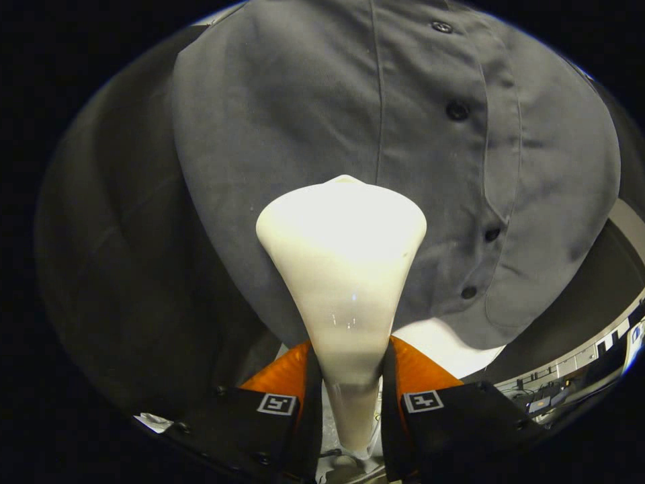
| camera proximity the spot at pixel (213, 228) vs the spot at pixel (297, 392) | spot at pixel (297, 392) |
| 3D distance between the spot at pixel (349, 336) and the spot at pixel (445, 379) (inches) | 2.3 |
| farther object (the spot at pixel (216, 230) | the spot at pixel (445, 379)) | spot at pixel (216, 230) |
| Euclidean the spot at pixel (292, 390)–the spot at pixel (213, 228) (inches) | 5.9 |
